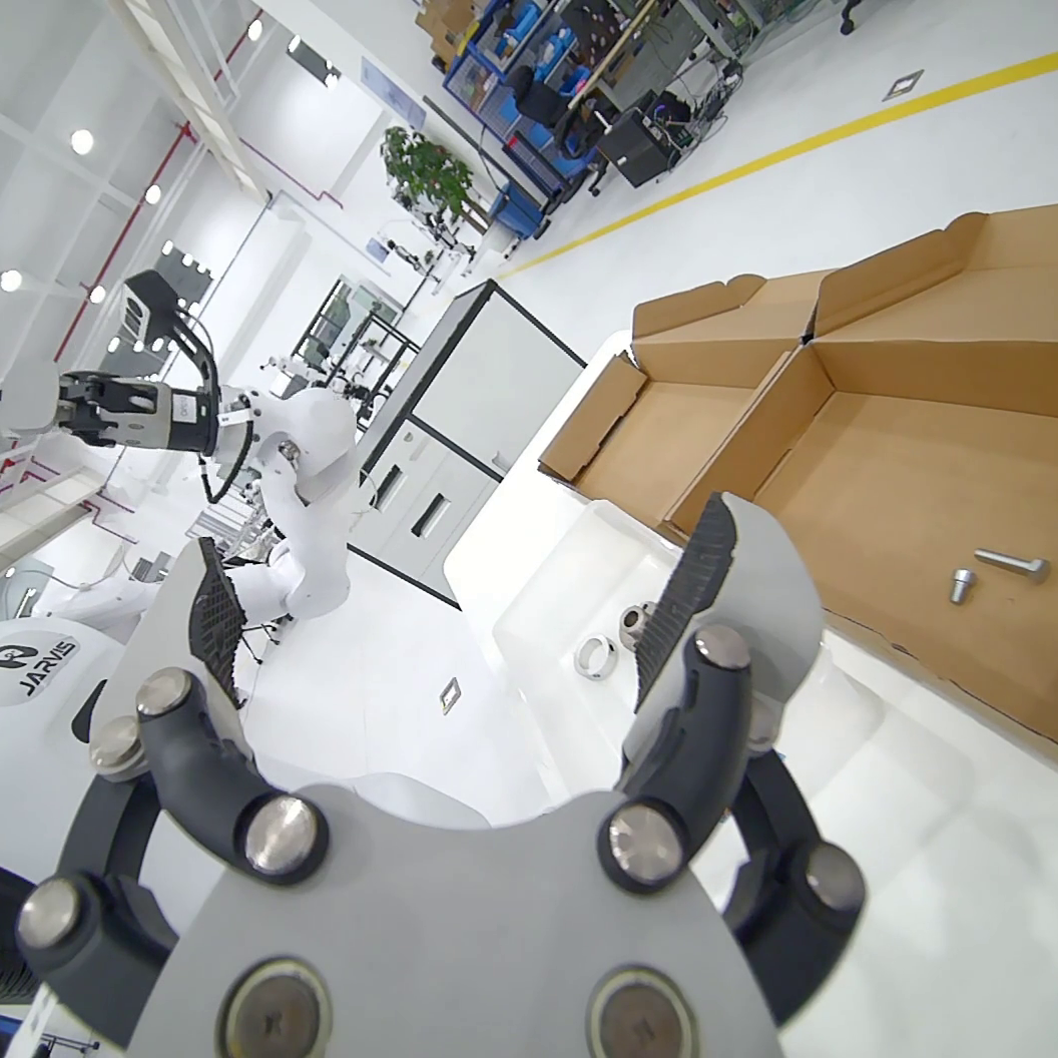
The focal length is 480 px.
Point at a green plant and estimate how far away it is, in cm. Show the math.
Location: (424, 170)
Endpoints: (382, 147), (467, 196)
Size in pixels = √((467 − 382)² + (196 − 147)²) = 98 px
True size ≈ 99.0 cm
Depth = focal length × true size / size in pixels = 480 × 99.0 / 98 = 484.9 cm
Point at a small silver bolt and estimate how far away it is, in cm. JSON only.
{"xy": [49, 913], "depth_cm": 5.6}
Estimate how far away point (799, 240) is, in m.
1.786
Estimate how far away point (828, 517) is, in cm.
39.9
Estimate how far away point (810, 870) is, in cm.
6.3
